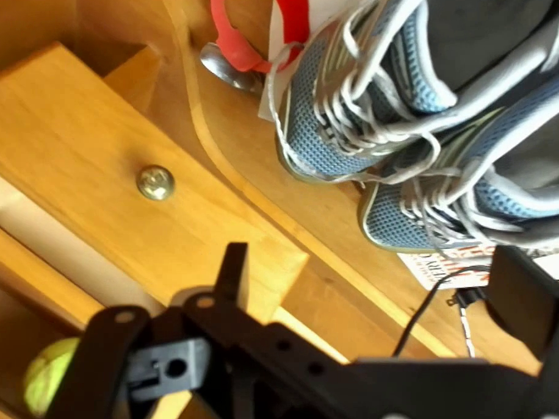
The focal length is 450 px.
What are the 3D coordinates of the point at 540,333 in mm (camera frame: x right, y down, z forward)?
(75, 36, 128)

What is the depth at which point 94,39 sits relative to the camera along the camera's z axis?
474mm

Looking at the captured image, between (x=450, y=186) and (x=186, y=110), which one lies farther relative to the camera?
(x=186, y=110)

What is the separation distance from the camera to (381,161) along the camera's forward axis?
12.24 inches

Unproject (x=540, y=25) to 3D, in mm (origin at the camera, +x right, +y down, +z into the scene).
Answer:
(121, -86, 208)

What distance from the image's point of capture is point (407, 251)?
0.380 metres

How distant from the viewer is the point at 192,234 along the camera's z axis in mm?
266

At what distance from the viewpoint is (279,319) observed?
0.384m

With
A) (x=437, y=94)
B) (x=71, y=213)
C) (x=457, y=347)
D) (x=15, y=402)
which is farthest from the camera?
(x=457, y=347)

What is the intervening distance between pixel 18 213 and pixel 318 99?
0.711 ft

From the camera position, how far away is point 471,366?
0.095 meters

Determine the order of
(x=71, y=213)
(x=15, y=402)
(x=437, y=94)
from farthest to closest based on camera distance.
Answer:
(x=15, y=402)
(x=71, y=213)
(x=437, y=94)

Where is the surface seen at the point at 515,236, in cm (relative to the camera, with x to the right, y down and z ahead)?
(13.0, 1.5, 24.5)

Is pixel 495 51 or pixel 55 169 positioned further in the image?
pixel 55 169

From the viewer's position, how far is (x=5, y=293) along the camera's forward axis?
43.5cm

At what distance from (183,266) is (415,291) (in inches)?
14.27

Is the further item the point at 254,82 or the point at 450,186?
the point at 254,82

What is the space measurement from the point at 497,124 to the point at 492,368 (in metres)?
0.173

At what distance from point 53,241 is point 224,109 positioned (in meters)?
0.230

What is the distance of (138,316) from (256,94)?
0.347 m

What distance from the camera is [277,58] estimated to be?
0.357 meters

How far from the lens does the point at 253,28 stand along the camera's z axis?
0.379m

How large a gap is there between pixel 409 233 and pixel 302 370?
0.939 ft
